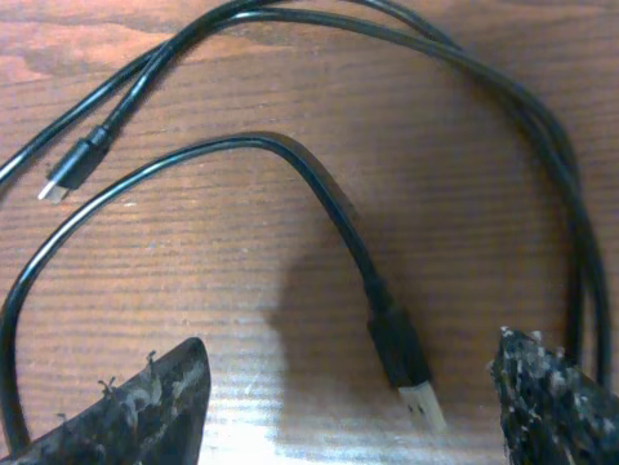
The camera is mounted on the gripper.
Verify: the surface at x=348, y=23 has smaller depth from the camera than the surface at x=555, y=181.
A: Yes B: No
B
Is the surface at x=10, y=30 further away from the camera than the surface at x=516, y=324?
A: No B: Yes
B
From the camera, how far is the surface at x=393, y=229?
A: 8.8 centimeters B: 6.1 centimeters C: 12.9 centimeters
C
